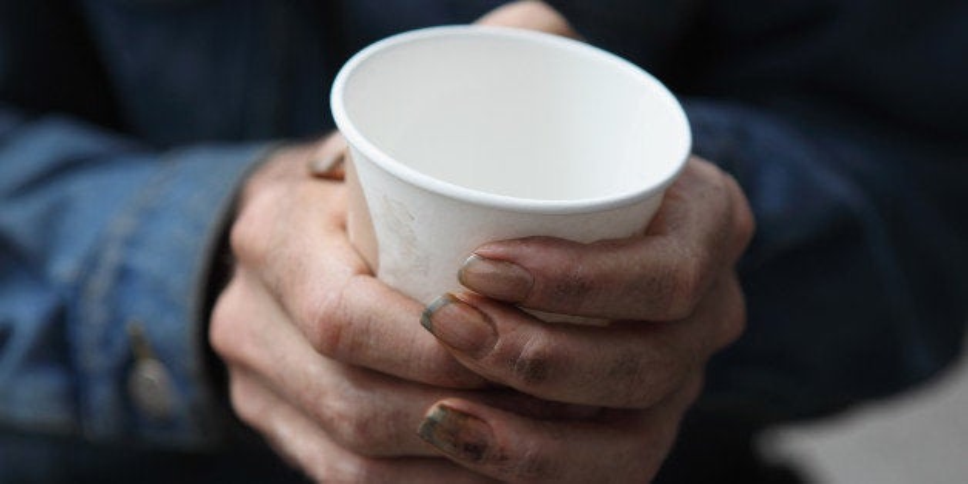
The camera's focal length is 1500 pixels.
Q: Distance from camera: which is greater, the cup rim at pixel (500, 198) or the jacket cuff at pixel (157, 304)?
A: jacket cuff
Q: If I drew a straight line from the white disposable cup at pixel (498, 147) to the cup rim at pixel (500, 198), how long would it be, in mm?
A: 89
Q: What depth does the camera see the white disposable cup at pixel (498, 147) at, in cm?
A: 42
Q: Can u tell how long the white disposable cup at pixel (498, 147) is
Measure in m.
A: 0.09
